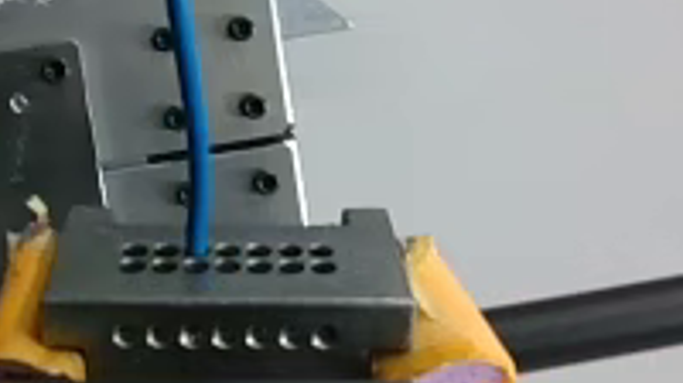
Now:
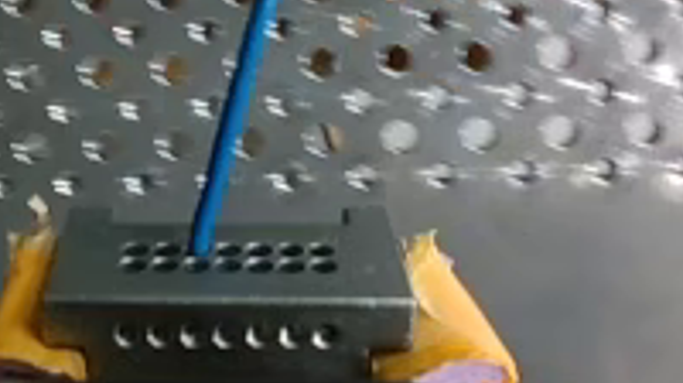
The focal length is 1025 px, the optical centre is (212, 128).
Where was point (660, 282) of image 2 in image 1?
out of view
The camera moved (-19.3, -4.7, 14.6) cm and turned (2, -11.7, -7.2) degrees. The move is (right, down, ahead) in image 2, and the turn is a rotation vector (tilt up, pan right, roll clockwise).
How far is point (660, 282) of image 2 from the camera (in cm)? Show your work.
In image 1: out of view, so can't triangulate
Depth by eye ≈ 26.2 cm
